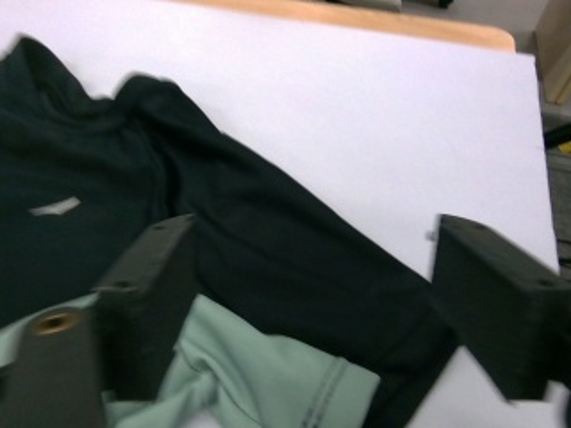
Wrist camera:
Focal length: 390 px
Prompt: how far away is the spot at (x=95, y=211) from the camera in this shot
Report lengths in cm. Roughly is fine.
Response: 19 centimeters

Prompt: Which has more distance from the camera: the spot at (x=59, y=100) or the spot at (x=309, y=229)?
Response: the spot at (x=59, y=100)

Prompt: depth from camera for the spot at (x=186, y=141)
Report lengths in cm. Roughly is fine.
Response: 22 centimeters

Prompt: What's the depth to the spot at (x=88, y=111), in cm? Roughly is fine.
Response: 26 centimeters

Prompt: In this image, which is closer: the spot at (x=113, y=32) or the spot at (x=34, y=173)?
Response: the spot at (x=34, y=173)

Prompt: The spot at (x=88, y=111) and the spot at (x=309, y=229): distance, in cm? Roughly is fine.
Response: 18 centimeters

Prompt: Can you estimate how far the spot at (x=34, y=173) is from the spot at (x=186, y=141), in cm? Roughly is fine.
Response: 9 centimeters

